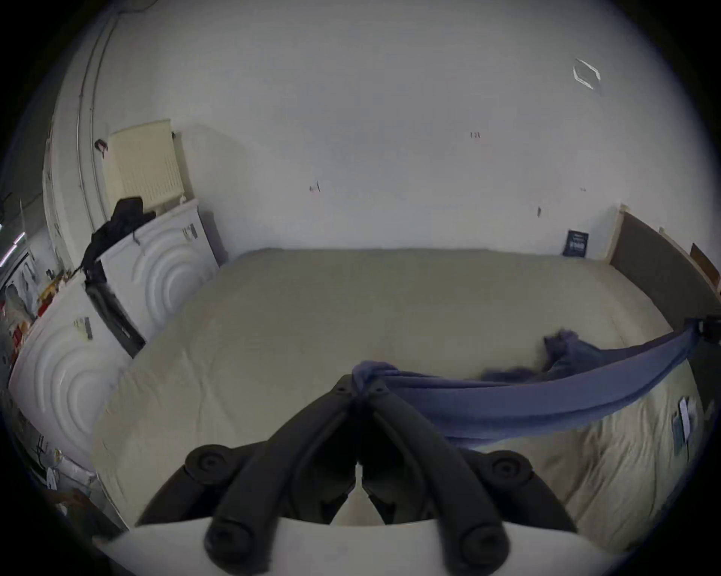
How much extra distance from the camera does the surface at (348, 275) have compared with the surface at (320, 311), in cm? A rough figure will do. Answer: 14 cm
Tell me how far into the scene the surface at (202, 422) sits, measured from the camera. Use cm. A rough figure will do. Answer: 29 cm
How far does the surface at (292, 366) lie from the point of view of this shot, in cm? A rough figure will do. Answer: 40 cm
